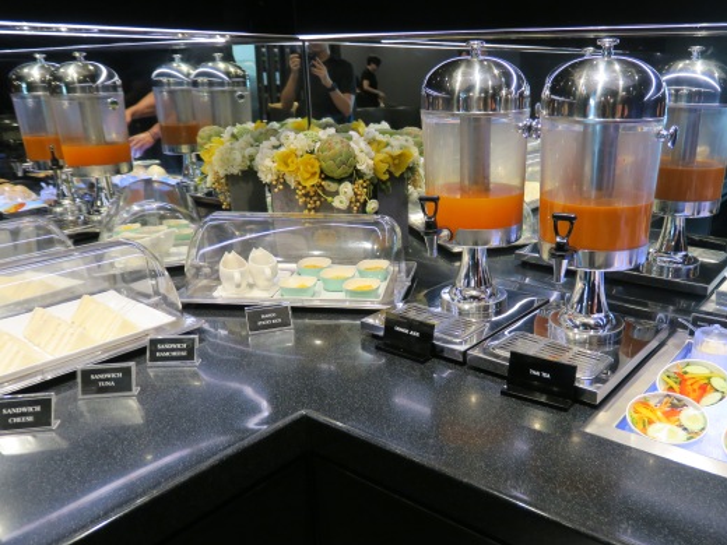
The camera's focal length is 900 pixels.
### Need the juice dispenser located at (597, 180)'s length.
[a] 1.08 m [b] 4.45 m [c] 2.19 m [d] 0.53 m
[d] 0.53 m

### For my depth test, please say which of the glass display cover located at (297, 262) and the chrome dispenser lid located at (604, 88) is the farther object.
[a] the chrome dispenser lid [b] the glass display cover
[b] the glass display cover

### The flower arrangement located at (315, 161) or the stainless drip tray located at (585, 359), which one's closer?
[a] the stainless drip tray [b] the flower arrangement
[a] the stainless drip tray

### Depth estimate for the juice dispenser located at (597, 180), please.
[a] 0.77 m [b] 1.54 m [c] 0.38 m [d] 0.19 m
[b] 1.54 m

### Need the bigger of the chrome dispenser lid located at (604, 88) and the flower arrangement located at (315, 161).
[a] the flower arrangement [b] the chrome dispenser lid
[a] the flower arrangement

### What is the true length of the glass display cover located at (297, 262), not its size in pixels?
[a] 0.50 m [b] 0.27 m
[a] 0.50 m

### teleop here, will the juice dispenser located at (597, 180) fit between the pads at 0.099 m open?
[a] Yes [b] No
[b] No

